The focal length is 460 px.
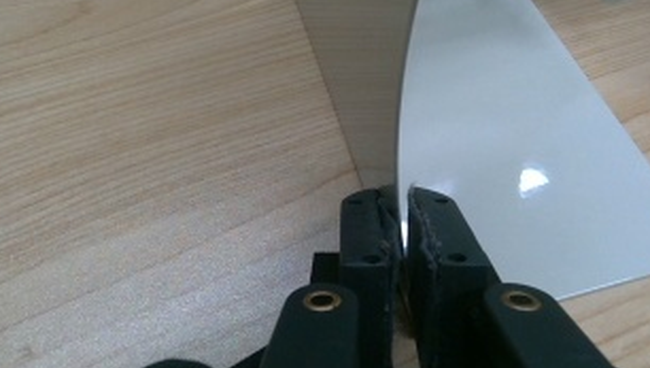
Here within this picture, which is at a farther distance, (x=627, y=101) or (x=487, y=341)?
(x=627, y=101)

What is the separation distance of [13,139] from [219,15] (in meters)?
0.07

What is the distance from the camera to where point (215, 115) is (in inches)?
5.45

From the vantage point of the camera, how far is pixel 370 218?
0.09 metres

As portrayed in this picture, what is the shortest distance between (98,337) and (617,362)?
0.12m

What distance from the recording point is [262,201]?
0.12 m

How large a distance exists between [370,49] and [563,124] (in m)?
0.07

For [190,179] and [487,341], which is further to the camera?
[190,179]

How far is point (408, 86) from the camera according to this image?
141 mm

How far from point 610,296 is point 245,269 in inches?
3.56

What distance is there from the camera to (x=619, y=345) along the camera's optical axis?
0.10 meters

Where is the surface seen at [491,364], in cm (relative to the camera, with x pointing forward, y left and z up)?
(6.5, -2.5, -2.7)

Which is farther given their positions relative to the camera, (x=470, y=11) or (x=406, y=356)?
(x=470, y=11)

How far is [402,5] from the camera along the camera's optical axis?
2.98 inches

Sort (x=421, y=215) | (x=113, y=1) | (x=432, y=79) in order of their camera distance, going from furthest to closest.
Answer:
(x=113, y=1) → (x=432, y=79) → (x=421, y=215)

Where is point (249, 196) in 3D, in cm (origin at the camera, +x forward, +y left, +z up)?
(12.3, 2.0, -0.3)

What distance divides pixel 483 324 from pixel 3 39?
16.7 cm

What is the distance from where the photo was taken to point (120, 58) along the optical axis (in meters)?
0.15

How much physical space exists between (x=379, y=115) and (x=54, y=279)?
0.08 meters

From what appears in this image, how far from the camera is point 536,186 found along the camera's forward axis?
113 mm

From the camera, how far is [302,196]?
124 millimetres

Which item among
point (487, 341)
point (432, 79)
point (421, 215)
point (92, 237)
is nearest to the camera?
point (487, 341)

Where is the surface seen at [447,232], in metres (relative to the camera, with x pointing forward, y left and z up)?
(0.083, -0.022, -0.009)
